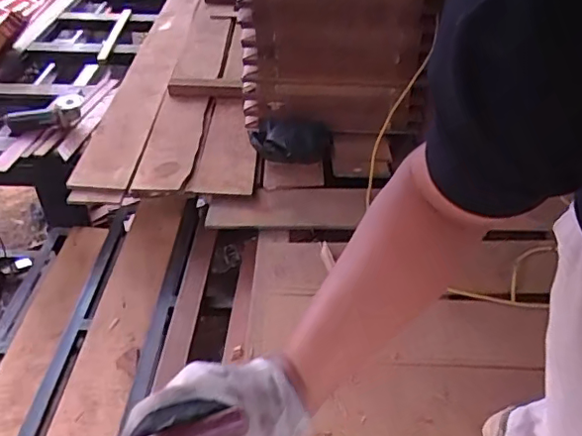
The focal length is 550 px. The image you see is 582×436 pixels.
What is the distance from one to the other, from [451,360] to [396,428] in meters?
0.186

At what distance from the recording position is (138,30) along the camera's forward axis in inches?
104.99

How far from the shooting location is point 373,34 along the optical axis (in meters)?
1.517

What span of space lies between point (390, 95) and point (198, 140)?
0.665 metres

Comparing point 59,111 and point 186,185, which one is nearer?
point 186,185

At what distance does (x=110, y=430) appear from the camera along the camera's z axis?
4.576ft

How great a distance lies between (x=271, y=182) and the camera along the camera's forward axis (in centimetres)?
173.8

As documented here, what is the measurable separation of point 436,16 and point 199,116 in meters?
0.892

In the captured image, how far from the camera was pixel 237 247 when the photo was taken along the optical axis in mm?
2565

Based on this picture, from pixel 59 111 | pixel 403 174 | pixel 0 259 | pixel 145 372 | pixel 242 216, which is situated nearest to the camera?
pixel 403 174

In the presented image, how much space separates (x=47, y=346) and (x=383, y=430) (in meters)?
1.099

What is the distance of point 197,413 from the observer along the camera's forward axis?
344 millimetres

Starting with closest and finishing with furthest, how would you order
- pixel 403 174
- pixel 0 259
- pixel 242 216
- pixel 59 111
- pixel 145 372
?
1. pixel 403 174
2. pixel 145 372
3. pixel 242 216
4. pixel 59 111
5. pixel 0 259

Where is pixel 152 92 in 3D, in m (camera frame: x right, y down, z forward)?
(-0.542, -0.491, 2.166)

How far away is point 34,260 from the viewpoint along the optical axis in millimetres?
2309

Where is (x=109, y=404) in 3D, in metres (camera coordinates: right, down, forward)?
(-0.472, 0.484, 1.434)

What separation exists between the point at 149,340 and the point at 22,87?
3.835ft

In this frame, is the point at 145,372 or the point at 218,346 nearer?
the point at 145,372

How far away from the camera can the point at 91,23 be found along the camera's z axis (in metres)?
2.653

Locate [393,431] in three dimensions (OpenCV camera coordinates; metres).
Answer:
(0.203, 0.423, 1.094)

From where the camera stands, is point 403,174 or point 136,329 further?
point 136,329

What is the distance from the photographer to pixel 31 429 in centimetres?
141.9

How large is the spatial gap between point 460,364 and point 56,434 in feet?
3.137
